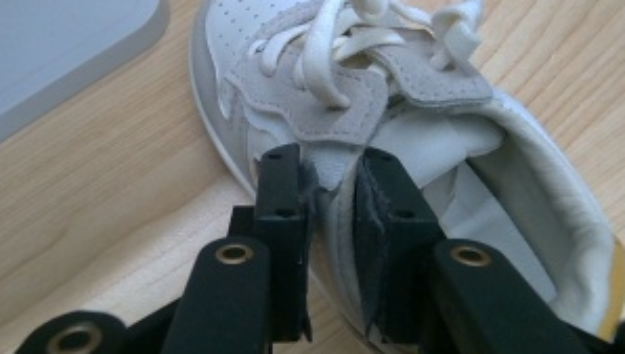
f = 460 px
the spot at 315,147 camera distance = 3.6 in
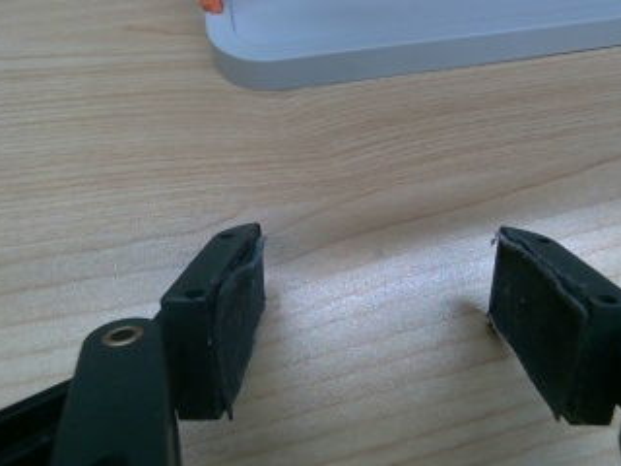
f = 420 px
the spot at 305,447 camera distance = 3.6 in
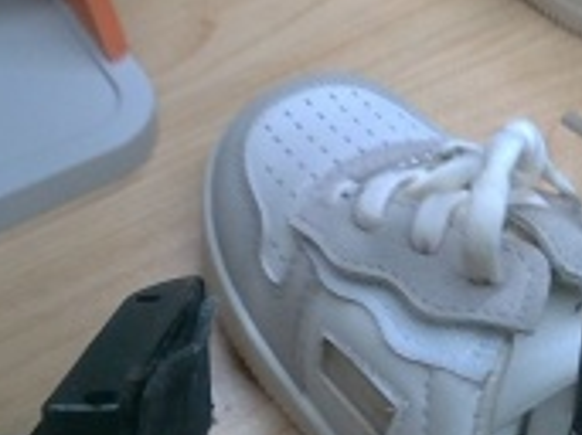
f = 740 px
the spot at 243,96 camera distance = 9.3 in
